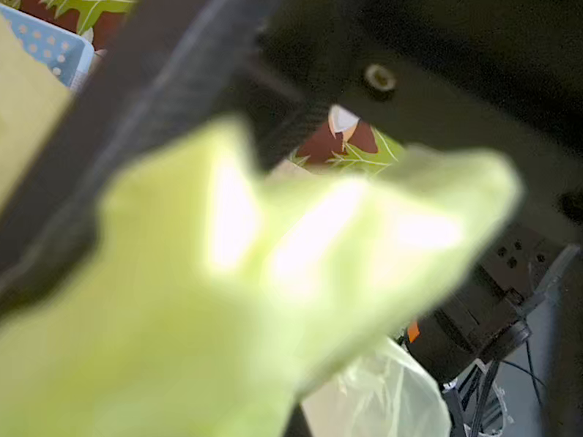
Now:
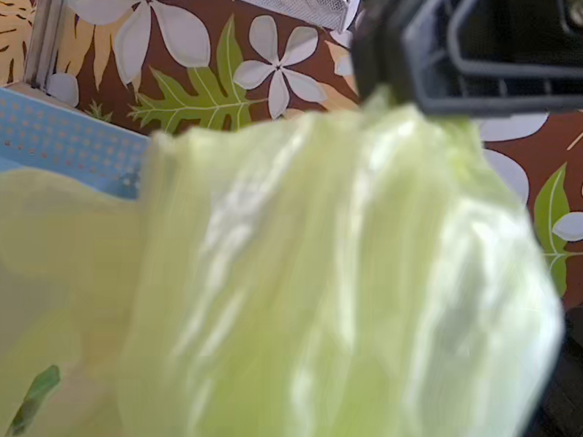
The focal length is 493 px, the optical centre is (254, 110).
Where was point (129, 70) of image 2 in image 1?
out of view
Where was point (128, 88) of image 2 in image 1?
out of view
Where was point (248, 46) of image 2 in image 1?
out of view
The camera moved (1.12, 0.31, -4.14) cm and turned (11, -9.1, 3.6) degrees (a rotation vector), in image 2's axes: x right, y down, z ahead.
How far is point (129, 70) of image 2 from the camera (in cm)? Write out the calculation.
Same point in image 1: out of view, so can't triangulate
Estimated depth ≈ 82.9 cm
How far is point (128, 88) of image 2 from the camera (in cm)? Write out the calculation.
Same point in image 1: out of view, so can't triangulate
Estimated depth ≈ 83.8 cm
